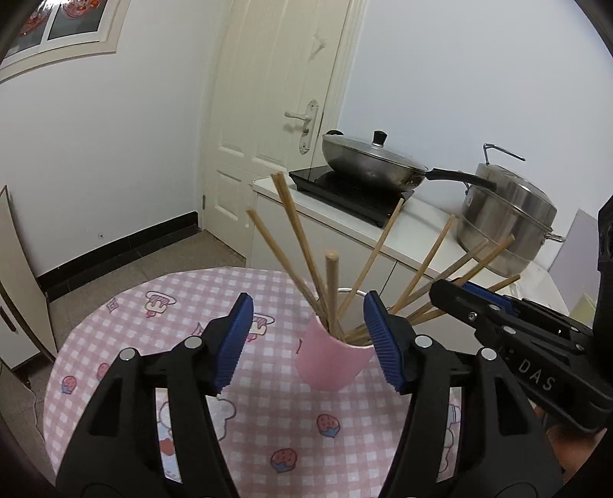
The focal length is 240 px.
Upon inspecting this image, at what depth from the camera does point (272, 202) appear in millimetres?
572

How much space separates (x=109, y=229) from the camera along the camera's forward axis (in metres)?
1.102

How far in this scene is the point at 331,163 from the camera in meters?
0.607

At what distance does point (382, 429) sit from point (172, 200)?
169.7cm

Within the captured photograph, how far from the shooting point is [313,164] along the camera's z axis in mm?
1029

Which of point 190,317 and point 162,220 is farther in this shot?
point 162,220

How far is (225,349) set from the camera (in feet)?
0.256

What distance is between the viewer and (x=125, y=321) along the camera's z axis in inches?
9.53

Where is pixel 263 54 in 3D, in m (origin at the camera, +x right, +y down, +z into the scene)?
(-0.237, -0.943, 0.951)

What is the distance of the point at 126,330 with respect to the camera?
0.761 feet

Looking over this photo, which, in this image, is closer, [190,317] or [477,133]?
[190,317]

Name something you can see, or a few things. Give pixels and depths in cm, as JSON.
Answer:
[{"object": "pink cup", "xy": [331, 366], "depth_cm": 21.0}, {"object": "white door", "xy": [276, 115], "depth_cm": 104.5}]

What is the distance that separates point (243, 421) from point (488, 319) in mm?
243

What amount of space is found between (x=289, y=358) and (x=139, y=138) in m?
1.440

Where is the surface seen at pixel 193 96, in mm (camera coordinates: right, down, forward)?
(-737, -894, 1194)

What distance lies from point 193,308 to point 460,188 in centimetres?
89.4

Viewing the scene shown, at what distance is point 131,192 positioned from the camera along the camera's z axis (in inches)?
45.56

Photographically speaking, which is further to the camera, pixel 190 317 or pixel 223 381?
pixel 190 317
